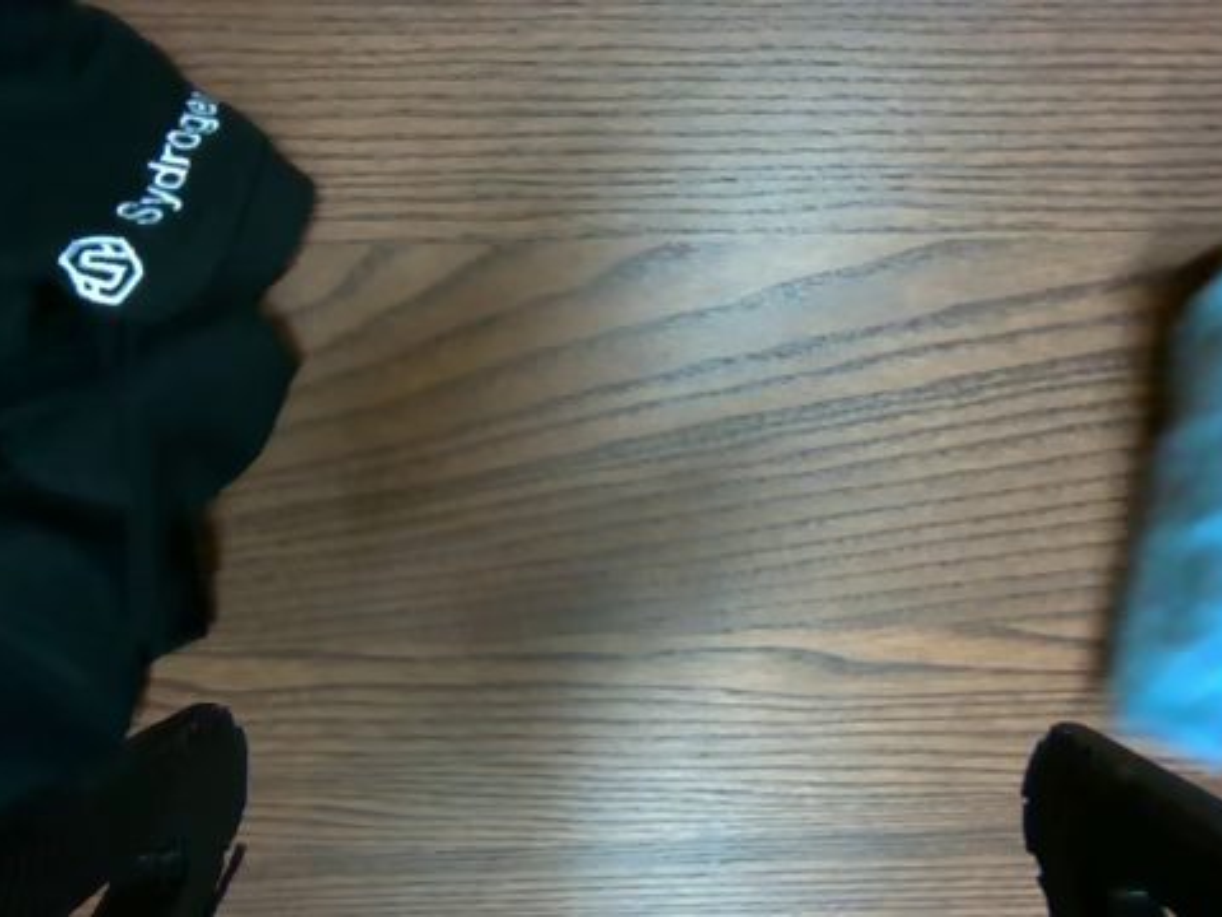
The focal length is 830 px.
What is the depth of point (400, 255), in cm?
23.5
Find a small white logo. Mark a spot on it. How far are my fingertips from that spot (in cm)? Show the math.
Where the fingertips would meet: at (632, 753), depth ≈ 9.5 cm
Small white logo: at (98, 263), depth ≈ 19.3 cm
Forward = object depth - fingertip depth = 19.3 - 9.5 = 9.8 cm
Right of the fingertips ≈ -12.7 cm
Down from the fingertips ≈ -8.0 cm
Distance = sqrt(forward^2 + right^2 + down^2) = sqrt(9.8^2 + (-12.7)^2 + (-8.0)^2) = 17.9 cm
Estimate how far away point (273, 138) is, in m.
0.23
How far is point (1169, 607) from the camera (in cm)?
26.0
